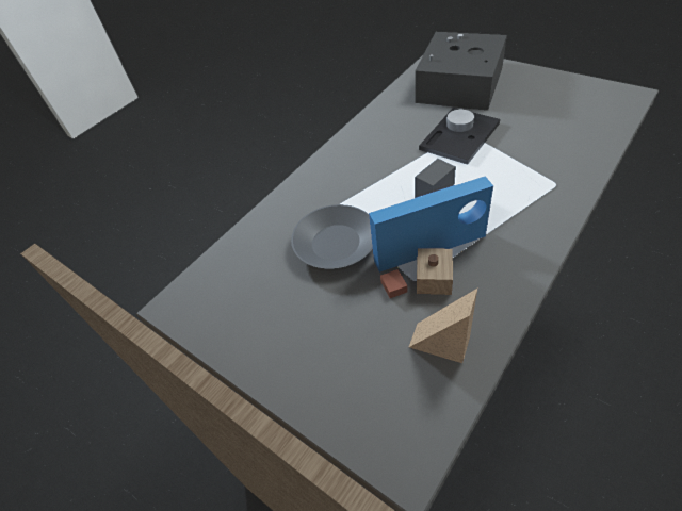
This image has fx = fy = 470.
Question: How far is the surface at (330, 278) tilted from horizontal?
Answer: 0 degrees

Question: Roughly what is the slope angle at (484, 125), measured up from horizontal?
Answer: 0 degrees

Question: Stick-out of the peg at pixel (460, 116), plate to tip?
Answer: 0.02 m

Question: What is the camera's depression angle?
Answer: 49 degrees

